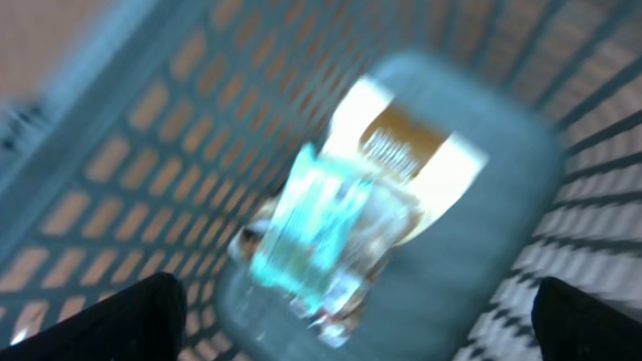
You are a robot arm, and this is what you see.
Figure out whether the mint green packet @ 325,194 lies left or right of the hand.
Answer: left
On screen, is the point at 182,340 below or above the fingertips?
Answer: below
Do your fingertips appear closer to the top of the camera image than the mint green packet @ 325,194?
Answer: no
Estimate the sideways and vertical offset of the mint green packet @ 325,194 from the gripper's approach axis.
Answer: 2.7 cm left, then 9.9 cm down
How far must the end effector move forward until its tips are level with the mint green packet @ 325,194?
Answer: 22.1 cm
